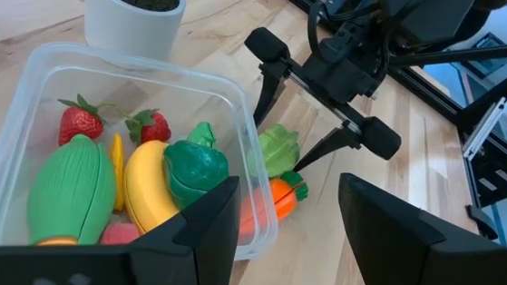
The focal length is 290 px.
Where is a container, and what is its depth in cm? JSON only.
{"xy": [138, 83], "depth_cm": 25.2}
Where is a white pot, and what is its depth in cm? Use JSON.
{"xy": [132, 30], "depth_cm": 28.7}
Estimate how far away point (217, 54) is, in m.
0.416
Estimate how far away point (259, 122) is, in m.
0.323
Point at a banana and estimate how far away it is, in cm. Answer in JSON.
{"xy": [151, 206], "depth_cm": 21.2}
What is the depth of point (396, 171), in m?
0.454
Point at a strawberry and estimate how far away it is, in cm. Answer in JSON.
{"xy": [148, 128], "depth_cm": 25.7}
